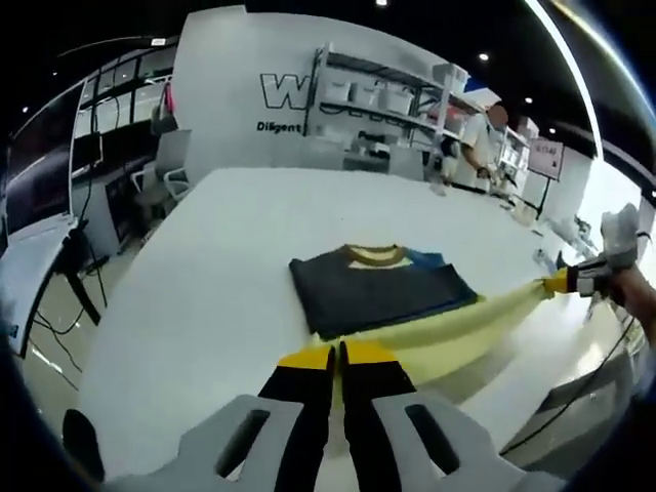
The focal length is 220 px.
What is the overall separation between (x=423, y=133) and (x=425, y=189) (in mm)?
2331

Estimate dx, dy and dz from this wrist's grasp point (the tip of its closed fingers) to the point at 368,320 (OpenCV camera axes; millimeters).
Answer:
(50, 51, 156)

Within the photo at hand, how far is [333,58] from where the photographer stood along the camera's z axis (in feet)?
5.66

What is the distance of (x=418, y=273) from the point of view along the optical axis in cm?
39.4

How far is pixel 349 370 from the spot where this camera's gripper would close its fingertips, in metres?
0.04

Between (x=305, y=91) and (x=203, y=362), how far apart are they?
2.81 meters

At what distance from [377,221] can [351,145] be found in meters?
2.18

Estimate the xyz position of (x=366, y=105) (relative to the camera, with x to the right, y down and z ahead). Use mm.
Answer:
(345, -1467, 1912)

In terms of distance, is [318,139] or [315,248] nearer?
[315,248]

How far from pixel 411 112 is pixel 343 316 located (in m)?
3.26

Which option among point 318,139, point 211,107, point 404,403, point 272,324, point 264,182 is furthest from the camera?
point 211,107

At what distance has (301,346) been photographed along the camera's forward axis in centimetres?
23.9

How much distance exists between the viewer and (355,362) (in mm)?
87

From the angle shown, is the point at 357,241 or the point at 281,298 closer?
the point at 281,298

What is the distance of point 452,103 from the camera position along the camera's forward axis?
2.28 metres

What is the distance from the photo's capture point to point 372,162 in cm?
223.7

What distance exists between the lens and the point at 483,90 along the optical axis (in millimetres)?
2550

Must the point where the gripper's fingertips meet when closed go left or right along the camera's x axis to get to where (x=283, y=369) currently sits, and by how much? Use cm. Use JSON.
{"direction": "left", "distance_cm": 1.9}

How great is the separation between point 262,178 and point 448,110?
10.115 feet

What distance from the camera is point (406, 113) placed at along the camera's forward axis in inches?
76.44

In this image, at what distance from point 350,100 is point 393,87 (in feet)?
3.37

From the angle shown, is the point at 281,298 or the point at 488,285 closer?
the point at 281,298

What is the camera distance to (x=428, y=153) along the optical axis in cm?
239.1

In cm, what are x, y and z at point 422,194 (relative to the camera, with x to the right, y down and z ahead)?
(43.3, -24.9, 97.3)

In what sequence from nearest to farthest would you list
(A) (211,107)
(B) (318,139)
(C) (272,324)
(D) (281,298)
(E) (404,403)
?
(E) (404,403) < (C) (272,324) < (D) (281,298) < (B) (318,139) < (A) (211,107)

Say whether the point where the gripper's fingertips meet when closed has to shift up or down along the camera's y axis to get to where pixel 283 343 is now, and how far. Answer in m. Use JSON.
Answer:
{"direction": "down", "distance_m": 0.068}

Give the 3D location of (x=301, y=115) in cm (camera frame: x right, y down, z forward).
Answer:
(-38.5, -159.3, 230.2)
